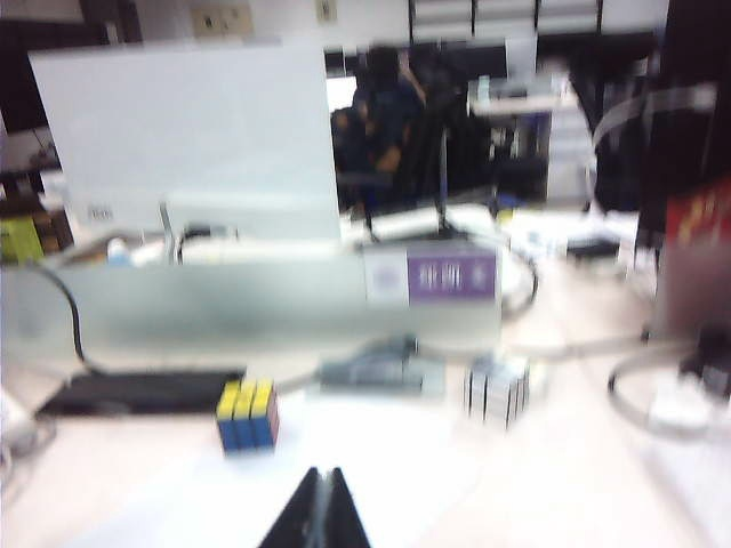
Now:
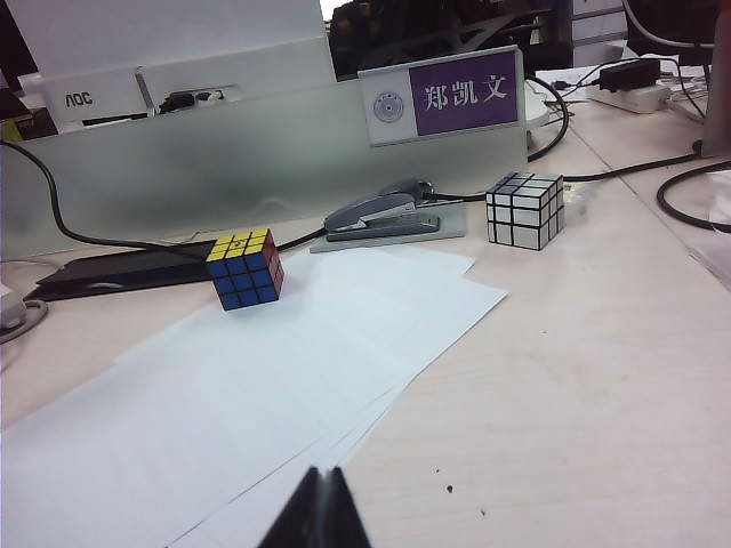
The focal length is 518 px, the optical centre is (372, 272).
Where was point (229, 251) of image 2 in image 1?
[236, 407]
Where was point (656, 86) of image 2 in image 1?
[615, 258]
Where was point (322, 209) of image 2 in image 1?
[318, 347]
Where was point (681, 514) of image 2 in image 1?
out of view
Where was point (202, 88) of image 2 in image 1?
[219, 221]
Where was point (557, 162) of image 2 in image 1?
[527, 326]
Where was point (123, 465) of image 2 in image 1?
out of view
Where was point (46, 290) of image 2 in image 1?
[54, 408]
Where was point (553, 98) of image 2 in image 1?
[526, 256]
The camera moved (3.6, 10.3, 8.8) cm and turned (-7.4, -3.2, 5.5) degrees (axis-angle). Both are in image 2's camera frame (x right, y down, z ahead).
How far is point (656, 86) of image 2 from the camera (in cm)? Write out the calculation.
In image 1: (615, 258)
Lens distortion: small
Corrected for the turn = (615, 258) rotated by (7.4, 3.2, -5.5) degrees = (649, 163)
Shift in y = 163 - 86 = 77 px
Pixels from centre = 163 - 272 = -109 px
Depth = (focal length * move down - pixels from centre * move ahead) / shift = (518 * 10.3 - (-109) * 8.8) / 77 = (5335.4 - (-959.2)) / 77 = 6294.6 / 77 = 81.7 cm
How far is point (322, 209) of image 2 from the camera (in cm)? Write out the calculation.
In image 1: (318, 347)
Lens distortion: small
Corrected for the turn = (318, 347) rotated by (7.4, 3.2, -5.5) degrees = (352, 283)
Shift in y = 283 - 209 = 74 px
Pixels from centre = 283 - 272 = 11 px
Depth = (focal length * move down - pixels from centre * move ahead) / shift = (518 * 10.3 - 11 * 8.8) / 74 = (5335.4 - 96.8) / 74 = 5238.6 / 74 = 70.8 cm
